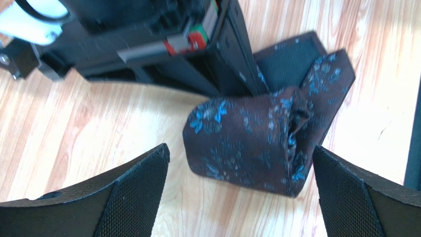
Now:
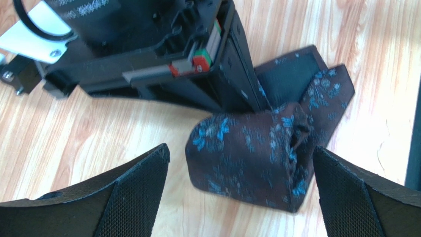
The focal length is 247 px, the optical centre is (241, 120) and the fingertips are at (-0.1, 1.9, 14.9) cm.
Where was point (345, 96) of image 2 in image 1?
[346, 81]
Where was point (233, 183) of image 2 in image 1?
[231, 166]
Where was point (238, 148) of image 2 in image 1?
[236, 129]
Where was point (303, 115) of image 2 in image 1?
[302, 100]
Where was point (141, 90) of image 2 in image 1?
[137, 72]
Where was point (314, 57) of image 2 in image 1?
[314, 43]
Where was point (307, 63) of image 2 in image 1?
[306, 49]
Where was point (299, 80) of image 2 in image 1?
[299, 66]
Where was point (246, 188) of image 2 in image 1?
[244, 172]
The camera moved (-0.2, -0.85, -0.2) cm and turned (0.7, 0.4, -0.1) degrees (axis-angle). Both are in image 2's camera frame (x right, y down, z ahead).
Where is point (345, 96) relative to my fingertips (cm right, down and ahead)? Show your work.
Same point in image 1: (346, 81)
Lens distortion: small
With the camera's turn undone = (346, 81) rotated by (-0.7, -0.4, 0.1) degrees = (344, 84)
Shift in y = 84 - 96 = -12 px
Pixels from centre = 84 - 120 = -36 px
Depth = (focal length · move down - pixels from centre · move ahead) / shift = (247 · (-0.85) - (-36) · (-0.2)) / (-12) = (-209.95 - 7.2) / (-12) = -217.15 / (-12) = 18.1 cm
Right of the camera = (x - centre x) · depth / focal length = (345 - 241) · 18.1 / 247 = 7.6 cm
Down from the camera = (y - centre y) · depth / focal length = (96 - 120) · 18.1 / 247 = -1.8 cm
Offset = (right, down, depth) - fingertips = (7.6, -1.8, 18.1) - (-0.1, 1.9, 14.9) = (7.7, -3.7, 3.2) cm
Would the fingertips close on that exact spot? no
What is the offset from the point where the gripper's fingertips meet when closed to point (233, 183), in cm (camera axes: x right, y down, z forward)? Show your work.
Same point in image 1: (231, 166)
Lens distortion: small
With the camera's turn undone = (231, 166) rotated by (-0.7, -0.4, 0.1) degrees = (229, 169)
Shift in y = 169 - 183 = -14 px
Pixels from centre = 169 - 120 = 49 px
Depth = (focal length · move down - pixels from centre · move ahead) / shift = (247 · (-0.85) - 49 · (-0.2)) / (-14) = (-209.95 - (-9.8)) / (-14) = -200.15 / (-14) = 14.3 cm
Right of the camera = (x - centre x) · depth / focal length = (233 - 241) · 14.3 / 247 = -0.5 cm
Down from the camera = (y - centre y) · depth / focal length = (183 - 120) · 14.3 / 247 = 3.6 cm
Offset = (right, down, depth) - fingertips = (-0.5, 3.6, 14.3) - (-0.1, 1.9, 14.9) = (-0.4, 1.7, -0.6) cm
Would the fingertips close on that exact spot? yes
